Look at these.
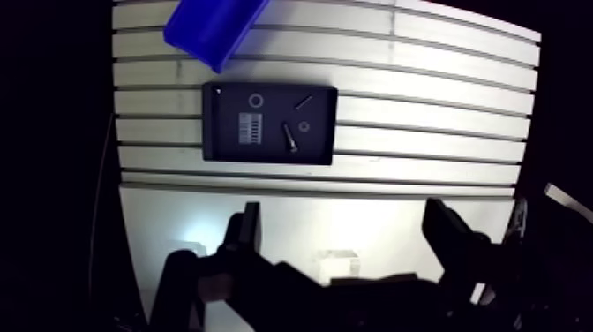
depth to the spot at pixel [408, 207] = 598 mm.
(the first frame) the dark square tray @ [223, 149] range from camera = 558 mm.
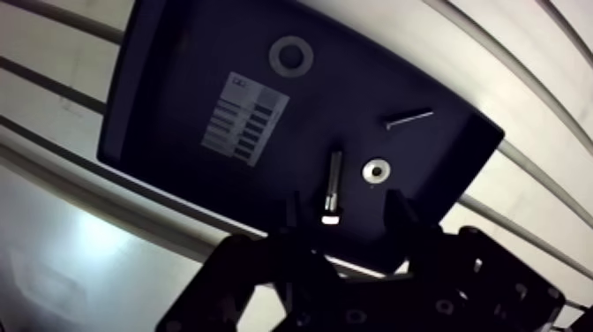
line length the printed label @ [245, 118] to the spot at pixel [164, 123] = 50 mm.
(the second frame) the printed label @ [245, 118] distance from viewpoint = 192 mm.
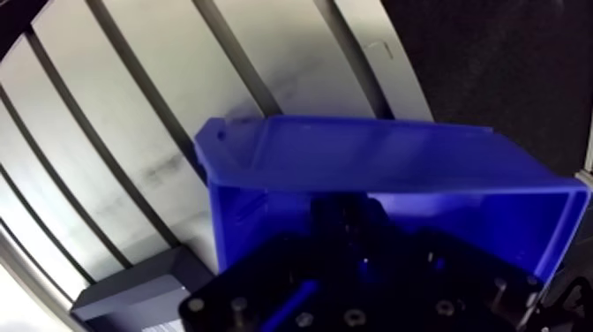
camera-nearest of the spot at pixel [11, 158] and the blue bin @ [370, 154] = The blue bin @ [370, 154].
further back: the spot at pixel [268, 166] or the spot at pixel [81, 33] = The spot at pixel [81, 33].
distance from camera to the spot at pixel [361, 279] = 100 mm.
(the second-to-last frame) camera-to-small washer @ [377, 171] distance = 207 mm.
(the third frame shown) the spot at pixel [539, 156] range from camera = 1167 mm.
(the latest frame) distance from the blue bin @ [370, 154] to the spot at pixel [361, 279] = 51 mm.
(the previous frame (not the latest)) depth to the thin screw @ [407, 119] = 186 mm.
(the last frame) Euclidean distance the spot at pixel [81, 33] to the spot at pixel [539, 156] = 1593 mm.
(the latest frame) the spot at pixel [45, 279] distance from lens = 242 mm.
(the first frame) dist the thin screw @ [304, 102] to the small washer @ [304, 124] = 37 mm.
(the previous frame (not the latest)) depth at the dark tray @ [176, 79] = 181 mm.
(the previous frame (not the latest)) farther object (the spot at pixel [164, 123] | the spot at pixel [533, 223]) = The spot at pixel [533, 223].
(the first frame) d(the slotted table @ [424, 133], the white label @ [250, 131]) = 302 mm.
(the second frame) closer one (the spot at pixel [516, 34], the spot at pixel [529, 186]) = The spot at pixel [516, 34].
